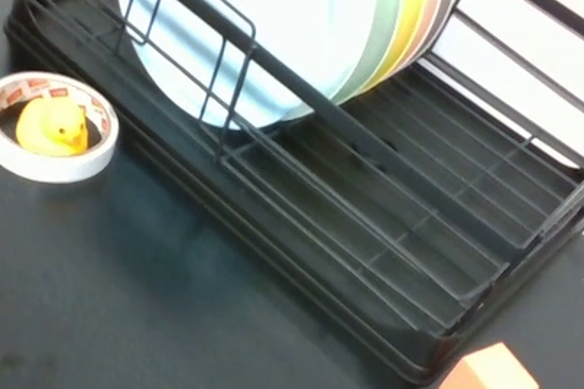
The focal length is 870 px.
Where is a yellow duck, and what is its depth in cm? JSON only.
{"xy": [52, 123], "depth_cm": 58.4}
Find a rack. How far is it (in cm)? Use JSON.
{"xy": [406, 206], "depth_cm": 65.7}
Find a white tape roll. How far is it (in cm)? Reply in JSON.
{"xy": [20, 87], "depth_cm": 60.8}
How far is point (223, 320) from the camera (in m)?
0.542
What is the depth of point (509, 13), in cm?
74.1
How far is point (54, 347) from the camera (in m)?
0.495
